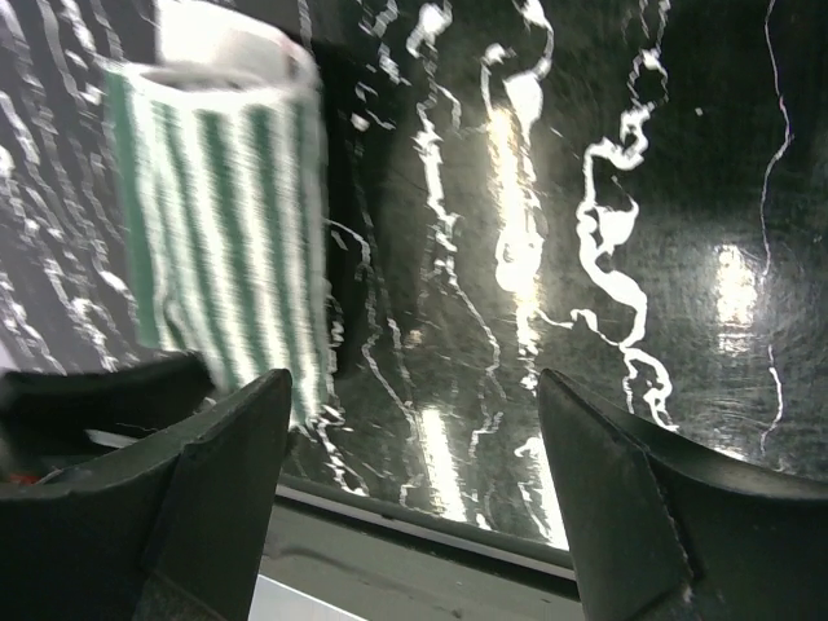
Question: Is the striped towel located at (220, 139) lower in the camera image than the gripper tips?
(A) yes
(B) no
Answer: (B) no

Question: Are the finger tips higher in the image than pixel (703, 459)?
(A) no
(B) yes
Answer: (B) yes

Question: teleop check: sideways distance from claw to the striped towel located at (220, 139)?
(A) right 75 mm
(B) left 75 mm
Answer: (B) left 75 mm

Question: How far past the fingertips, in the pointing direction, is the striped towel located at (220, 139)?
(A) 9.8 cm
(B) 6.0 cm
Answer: (A) 9.8 cm

